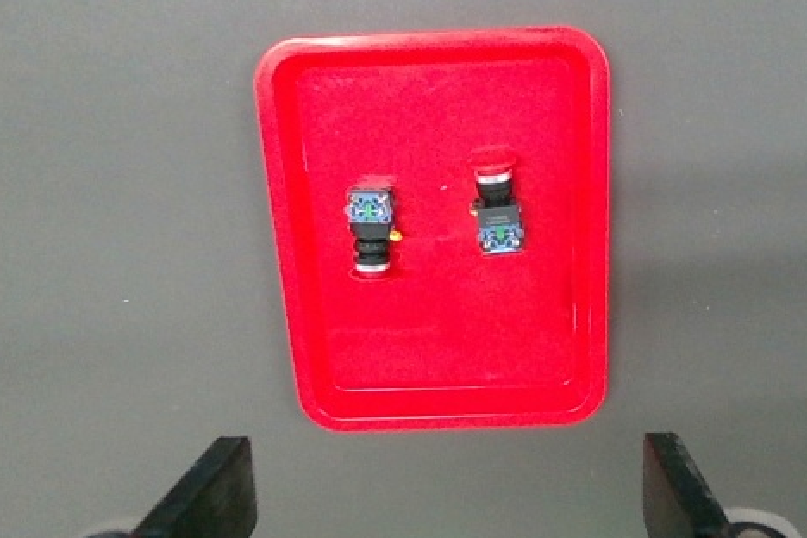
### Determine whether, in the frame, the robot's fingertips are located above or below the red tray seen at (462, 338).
below

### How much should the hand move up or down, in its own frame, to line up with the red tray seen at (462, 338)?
down 3in

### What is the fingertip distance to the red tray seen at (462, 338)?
~17in

